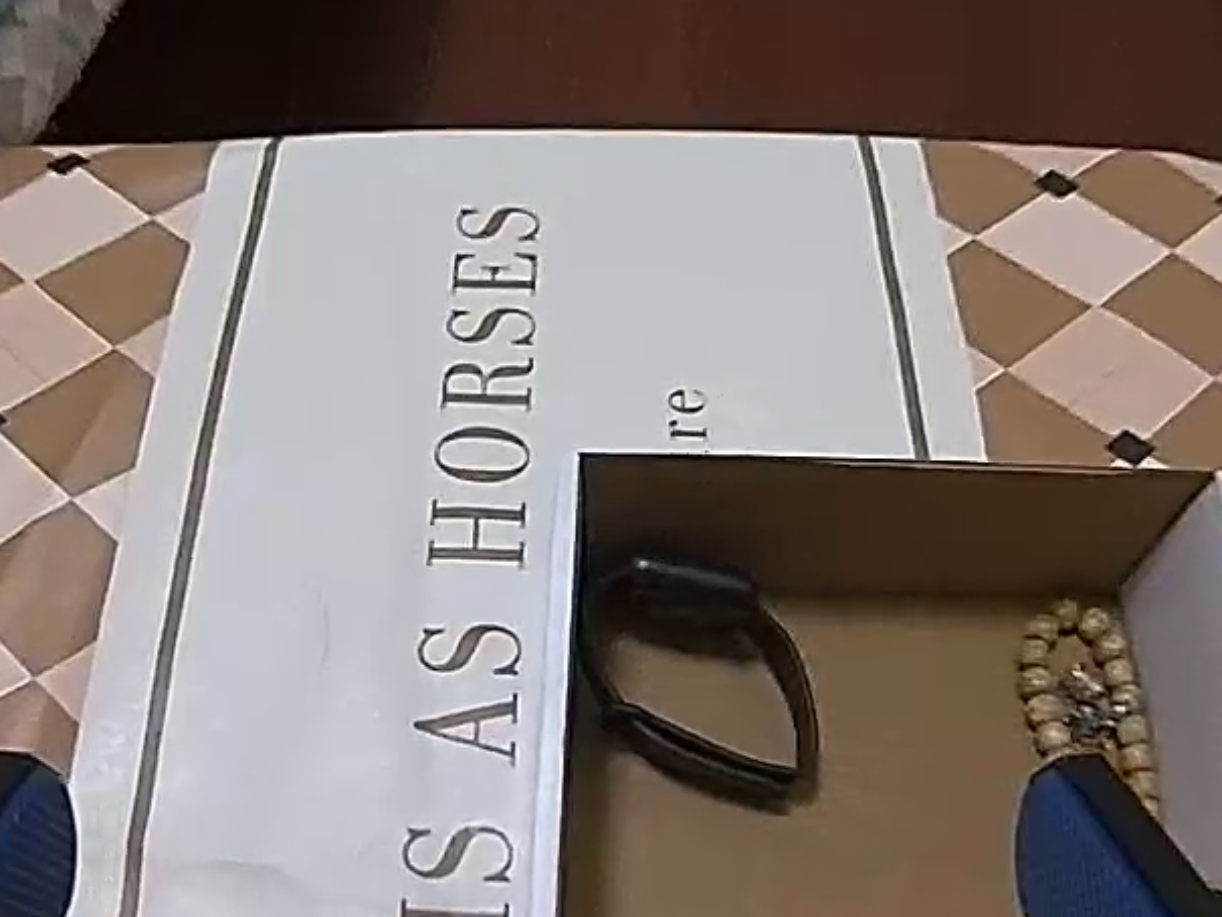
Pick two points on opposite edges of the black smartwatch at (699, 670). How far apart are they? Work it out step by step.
Physical span: about 5.8 cm
Endpoints: (680, 782), (718, 565)
Span in pixels = sqrt((718 - 680)^2 + (782 - 565)^2) = 220 px
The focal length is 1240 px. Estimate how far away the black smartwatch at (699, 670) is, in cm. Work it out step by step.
Distance from the camera = focal length * physical span / span in pixels = 1240 * 5.8 / 220 = 32.7 cm
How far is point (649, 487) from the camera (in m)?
0.304
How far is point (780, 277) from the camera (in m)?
0.416
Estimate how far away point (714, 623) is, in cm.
32.5
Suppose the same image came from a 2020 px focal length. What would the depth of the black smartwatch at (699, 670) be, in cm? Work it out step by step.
Distance from the camera = focal length * physical span / span in pixels = 2020 * 5.8 / 220 = 53.3 cm
